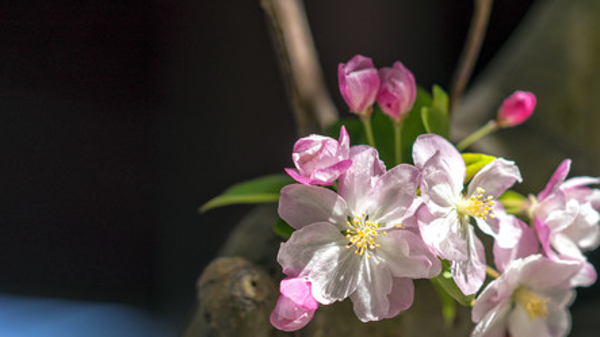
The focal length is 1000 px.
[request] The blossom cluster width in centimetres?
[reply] roughly 7.2 cm
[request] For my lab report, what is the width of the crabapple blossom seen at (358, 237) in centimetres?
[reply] Close to 3.9 cm.
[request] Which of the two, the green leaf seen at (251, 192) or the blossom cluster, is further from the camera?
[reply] Farther: the green leaf
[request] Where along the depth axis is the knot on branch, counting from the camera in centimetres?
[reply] I'd estimate 25.4 cm.
